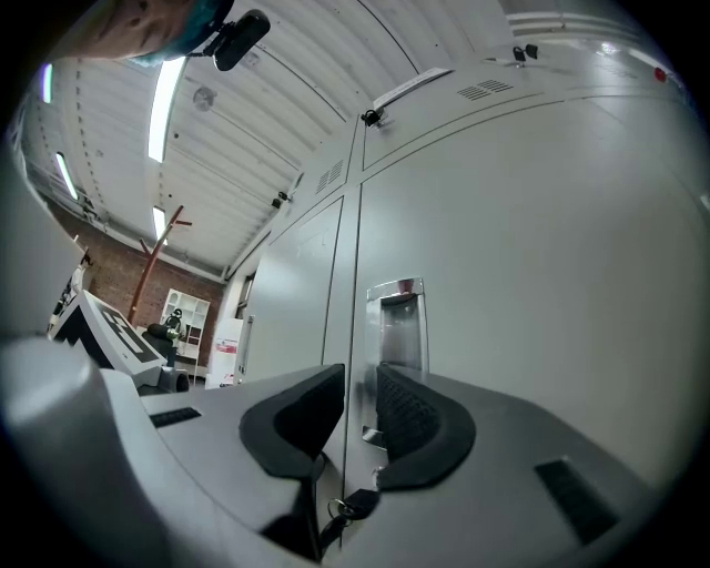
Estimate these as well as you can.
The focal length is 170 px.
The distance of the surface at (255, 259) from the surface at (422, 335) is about 3317 mm.
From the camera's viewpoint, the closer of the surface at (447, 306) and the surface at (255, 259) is the surface at (447, 306).
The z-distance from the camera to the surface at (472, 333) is 72 mm.
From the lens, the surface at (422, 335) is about 106 mm away.
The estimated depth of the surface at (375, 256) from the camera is 134 mm.
